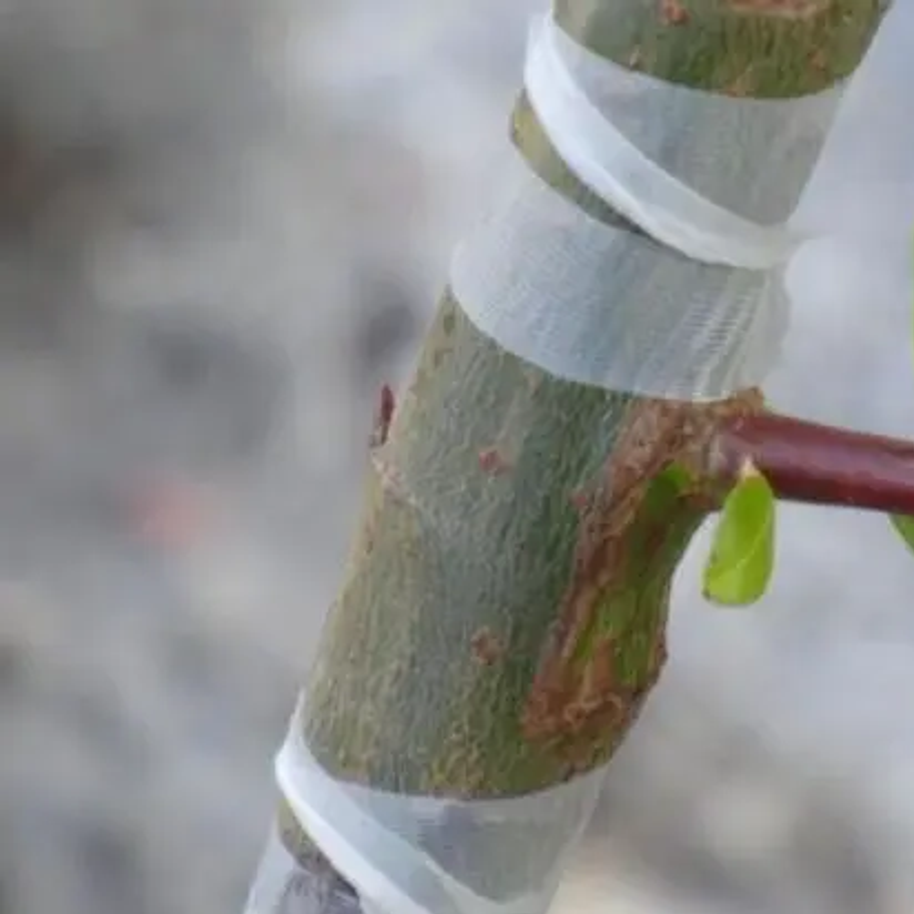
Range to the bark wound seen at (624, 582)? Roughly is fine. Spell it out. Twenty-three centimetres.
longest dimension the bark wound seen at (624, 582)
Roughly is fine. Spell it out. Three centimetres.
